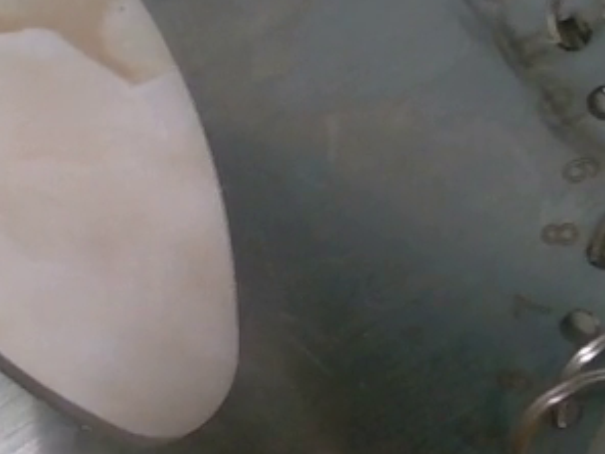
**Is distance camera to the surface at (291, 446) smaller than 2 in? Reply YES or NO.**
NO

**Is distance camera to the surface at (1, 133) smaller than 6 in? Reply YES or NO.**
YES

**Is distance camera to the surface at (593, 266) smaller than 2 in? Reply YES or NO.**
NO

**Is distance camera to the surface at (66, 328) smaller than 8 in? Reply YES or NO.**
YES

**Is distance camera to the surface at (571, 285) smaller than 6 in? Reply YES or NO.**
YES

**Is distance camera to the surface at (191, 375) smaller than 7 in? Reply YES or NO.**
YES

